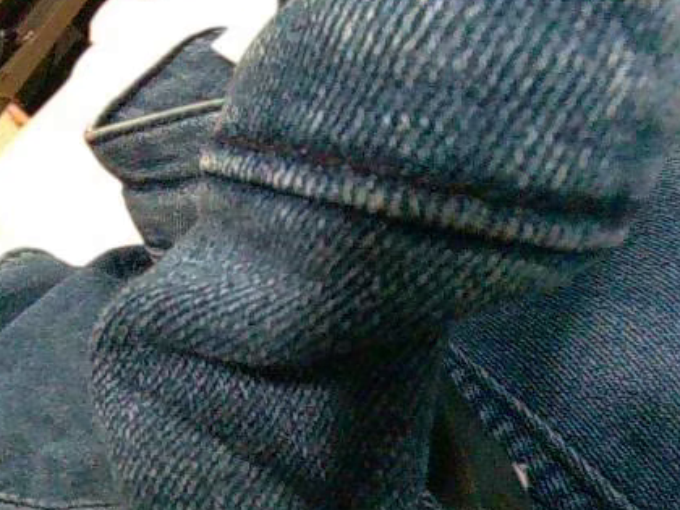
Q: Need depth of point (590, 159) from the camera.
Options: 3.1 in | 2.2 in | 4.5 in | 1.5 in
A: 2.2 in
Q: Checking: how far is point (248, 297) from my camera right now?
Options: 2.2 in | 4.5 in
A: 2.2 in
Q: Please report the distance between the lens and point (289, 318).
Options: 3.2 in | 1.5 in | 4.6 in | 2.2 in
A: 2.2 in
